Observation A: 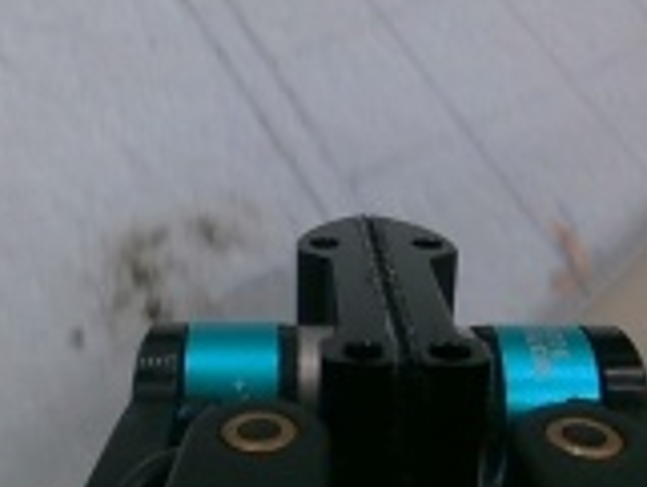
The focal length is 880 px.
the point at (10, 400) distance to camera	11 cm
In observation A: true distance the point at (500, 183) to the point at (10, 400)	7 cm
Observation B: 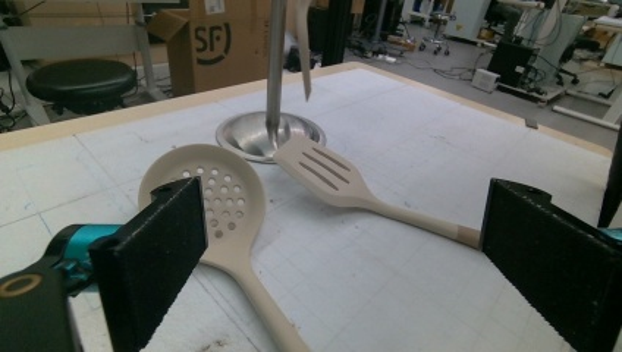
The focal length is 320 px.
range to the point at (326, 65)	165 cm
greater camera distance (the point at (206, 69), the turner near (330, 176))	the point at (206, 69)
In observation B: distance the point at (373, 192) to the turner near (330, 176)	6 cm
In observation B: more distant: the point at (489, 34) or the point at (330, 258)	the point at (489, 34)
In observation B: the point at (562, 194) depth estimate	40 cm
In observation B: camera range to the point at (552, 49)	278 cm
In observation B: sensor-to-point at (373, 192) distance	36 cm
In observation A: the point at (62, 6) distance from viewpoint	13 cm
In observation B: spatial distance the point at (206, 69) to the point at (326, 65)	65 cm
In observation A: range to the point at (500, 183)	13 cm
